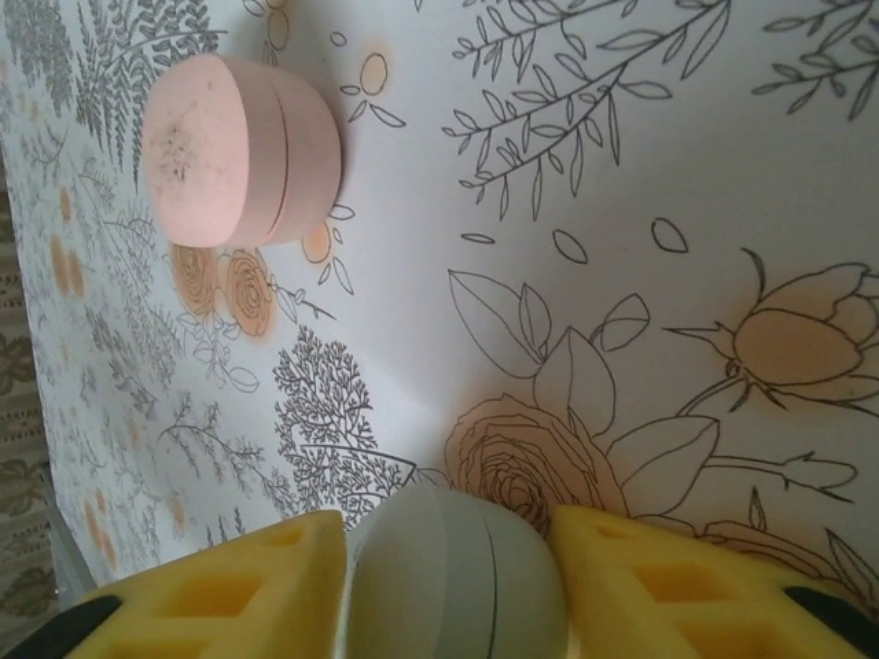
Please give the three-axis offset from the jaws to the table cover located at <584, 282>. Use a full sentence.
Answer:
Along the gripper's own axes, the table cover is offset from the fingertips by 2.1 cm to the right, 4.3 cm up and 1.0 cm forward.
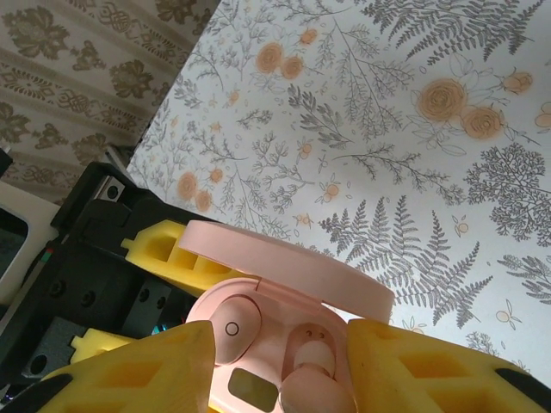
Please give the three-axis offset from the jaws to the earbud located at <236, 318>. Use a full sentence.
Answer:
Along the gripper's own axes, the earbud located at <236, 318> is offset from the fingertips by 1.3 cm to the left, 0.0 cm up and 0.6 cm forward.
